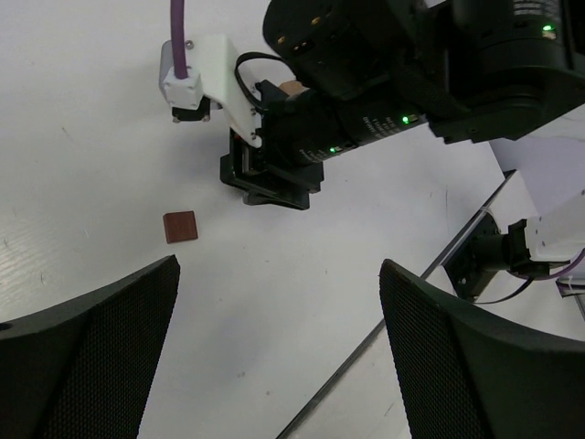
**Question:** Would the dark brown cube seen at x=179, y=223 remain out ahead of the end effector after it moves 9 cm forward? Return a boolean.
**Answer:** true

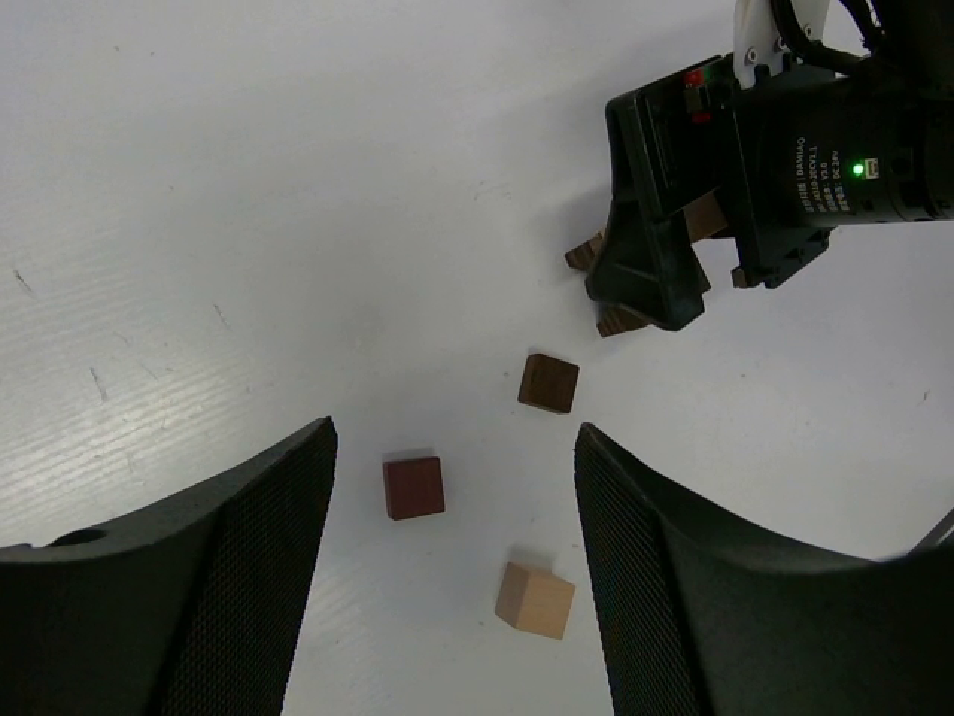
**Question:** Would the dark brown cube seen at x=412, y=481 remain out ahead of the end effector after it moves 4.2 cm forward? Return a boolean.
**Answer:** true

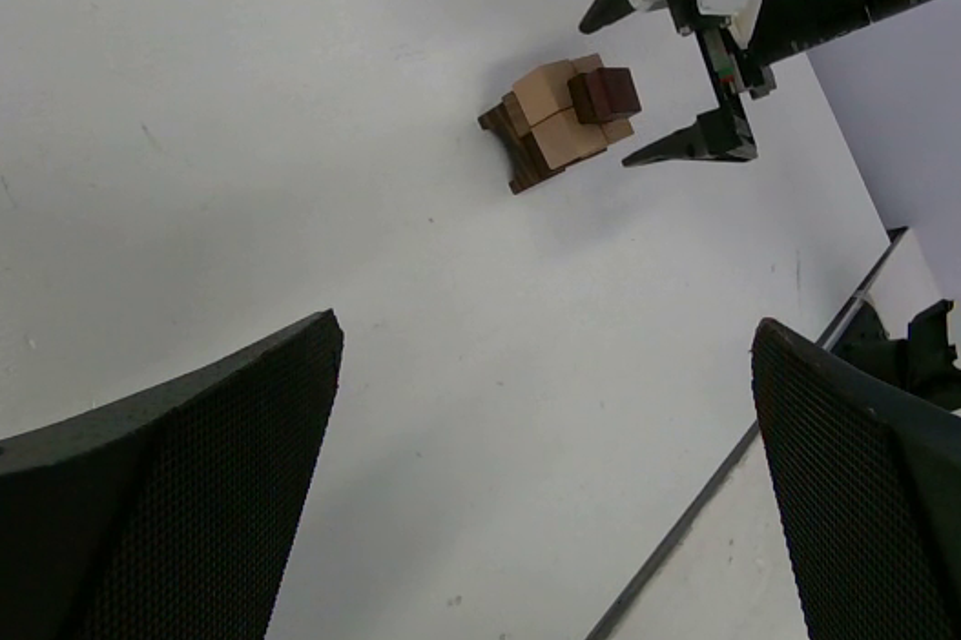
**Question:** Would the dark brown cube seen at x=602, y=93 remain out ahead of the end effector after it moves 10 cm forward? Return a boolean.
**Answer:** true

